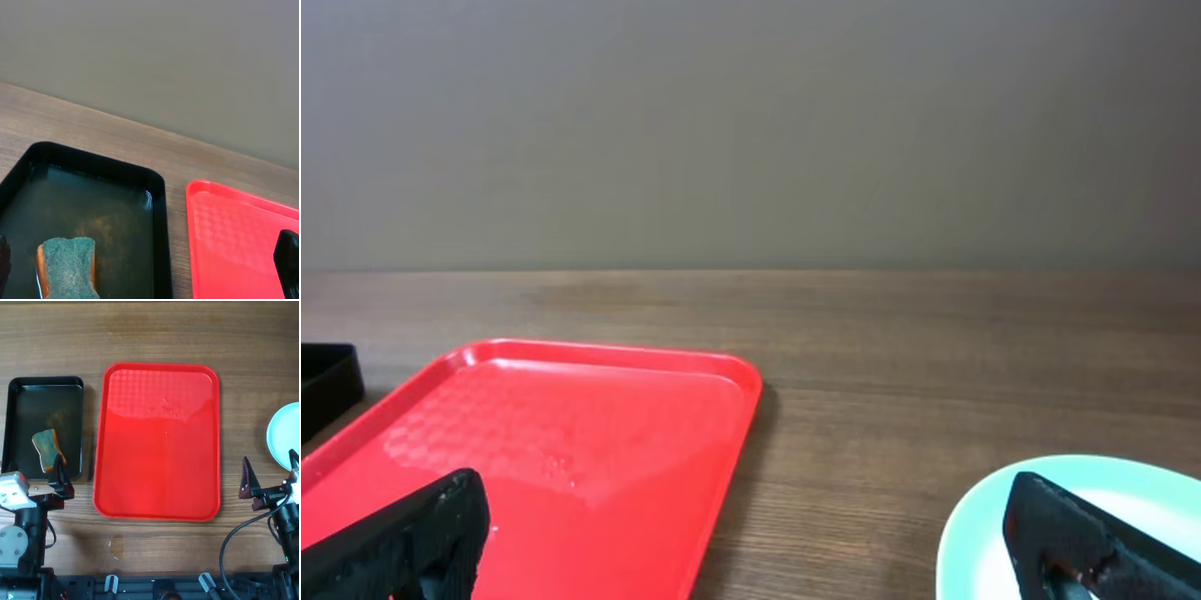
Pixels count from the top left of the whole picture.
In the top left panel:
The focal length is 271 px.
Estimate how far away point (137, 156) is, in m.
0.490
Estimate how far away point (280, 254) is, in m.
0.093
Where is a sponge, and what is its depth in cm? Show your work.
Pixel: (68, 266)
Edge pixels: (38, 270), (94, 267)
Apparent size = √((94 − 38)² + (270 − 267)²) = 56 px
Real size ≈ 4.8 cm
Distance = focal length × real size ÷ apparent size = 271 × 4.8 ÷ 56 = 23.2 cm
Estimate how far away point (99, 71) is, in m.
0.579
